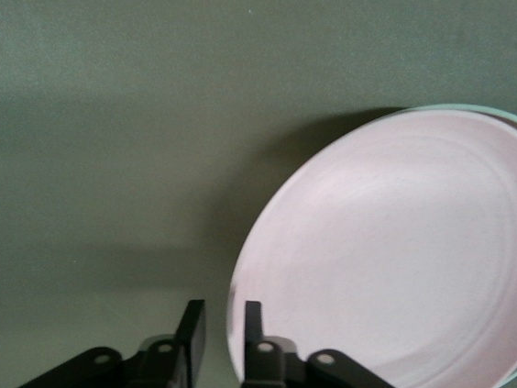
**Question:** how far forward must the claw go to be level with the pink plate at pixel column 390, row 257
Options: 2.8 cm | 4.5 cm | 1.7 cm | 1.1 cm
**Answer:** 4.5 cm

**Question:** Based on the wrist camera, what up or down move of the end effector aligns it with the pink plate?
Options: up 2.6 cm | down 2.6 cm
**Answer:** up 2.6 cm

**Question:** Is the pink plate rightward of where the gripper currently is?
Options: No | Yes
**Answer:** Yes

